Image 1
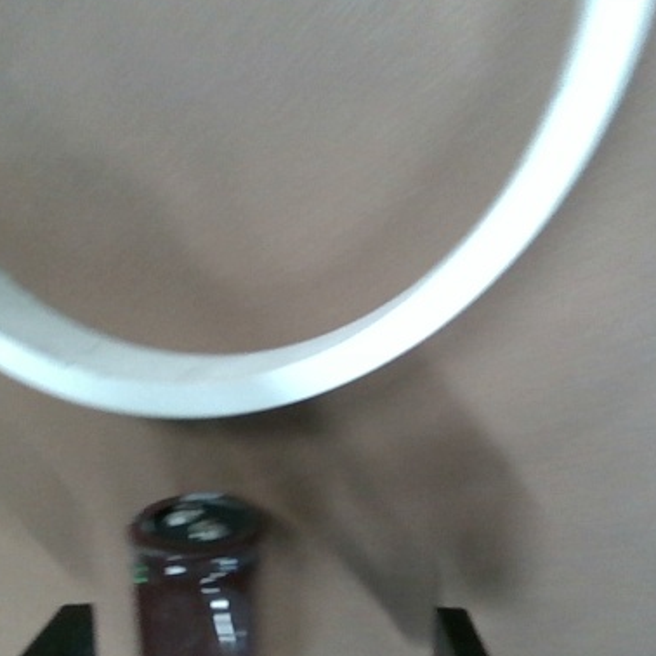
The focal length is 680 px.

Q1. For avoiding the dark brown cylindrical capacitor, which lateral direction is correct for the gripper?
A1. right

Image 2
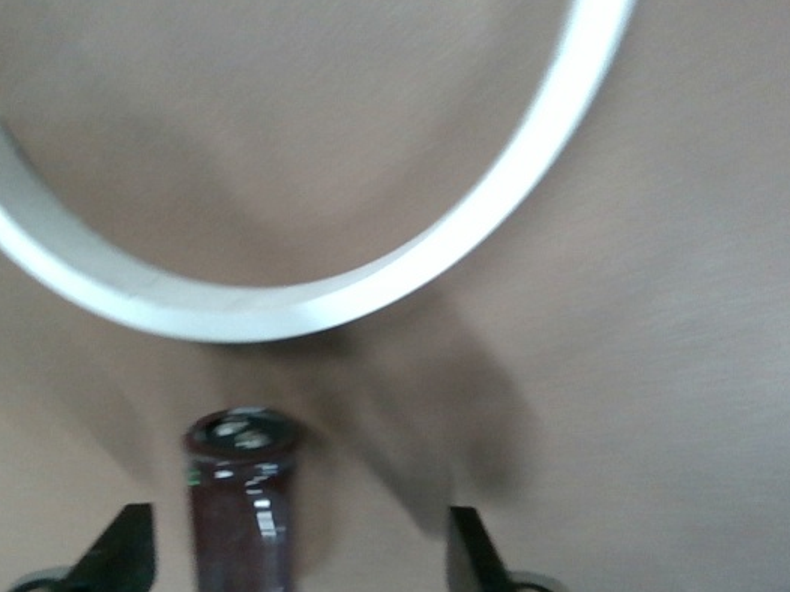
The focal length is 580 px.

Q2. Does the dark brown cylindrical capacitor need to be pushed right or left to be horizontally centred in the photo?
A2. right

